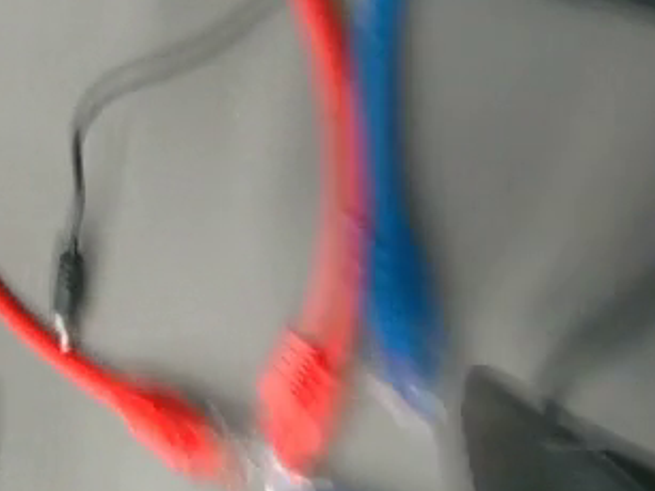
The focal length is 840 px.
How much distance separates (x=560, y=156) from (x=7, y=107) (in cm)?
15.2

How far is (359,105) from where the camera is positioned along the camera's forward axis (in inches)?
6.56

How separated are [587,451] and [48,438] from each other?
20.7 cm

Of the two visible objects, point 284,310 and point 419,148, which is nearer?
point 419,148

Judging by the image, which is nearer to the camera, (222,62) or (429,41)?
(429,41)

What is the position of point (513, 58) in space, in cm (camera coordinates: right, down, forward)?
(3.2, -3.3, 15.1)

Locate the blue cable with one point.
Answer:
(389,178)

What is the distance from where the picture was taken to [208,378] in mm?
217

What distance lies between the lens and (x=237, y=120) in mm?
186

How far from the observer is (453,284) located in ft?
0.556

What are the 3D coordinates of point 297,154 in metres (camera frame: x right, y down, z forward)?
(-0.007, -0.019, 0.181)

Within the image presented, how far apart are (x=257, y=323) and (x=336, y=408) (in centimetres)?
2.8

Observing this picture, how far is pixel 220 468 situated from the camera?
8.86 inches

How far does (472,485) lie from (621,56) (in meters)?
0.074

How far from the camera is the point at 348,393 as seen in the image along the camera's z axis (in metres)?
0.193

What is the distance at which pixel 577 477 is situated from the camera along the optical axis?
99mm

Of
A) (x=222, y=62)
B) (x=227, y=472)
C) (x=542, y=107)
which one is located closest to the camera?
(x=542, y=107)

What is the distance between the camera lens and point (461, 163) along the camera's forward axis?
161 millimetres
